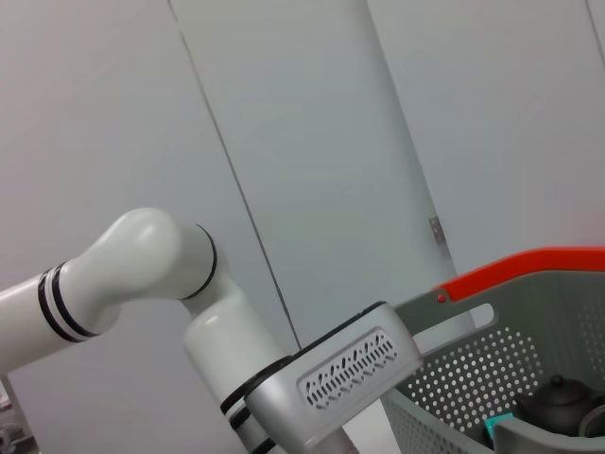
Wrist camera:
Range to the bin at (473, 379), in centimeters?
62.2 cm
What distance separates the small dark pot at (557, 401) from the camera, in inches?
23.2 in
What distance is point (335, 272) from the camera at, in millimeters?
843 mm
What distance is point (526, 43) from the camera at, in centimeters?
56.4 cm
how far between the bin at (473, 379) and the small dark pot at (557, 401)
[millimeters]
84 mm
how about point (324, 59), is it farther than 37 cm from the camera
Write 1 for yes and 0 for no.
1
